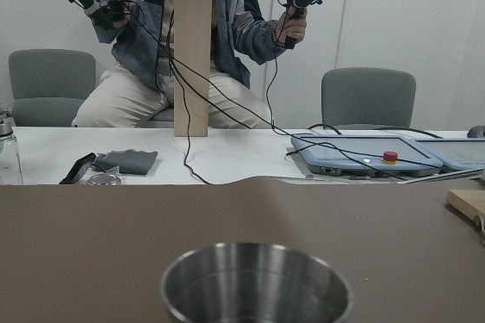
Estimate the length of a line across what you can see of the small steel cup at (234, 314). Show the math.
Actual size ≈ 8.8 cm
Edge pixels: (169, 314), (348, 314)
Size in the image = 348 − 169 = 179 px
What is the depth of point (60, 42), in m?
2.126
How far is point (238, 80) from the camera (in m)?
1.480
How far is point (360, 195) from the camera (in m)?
0.507
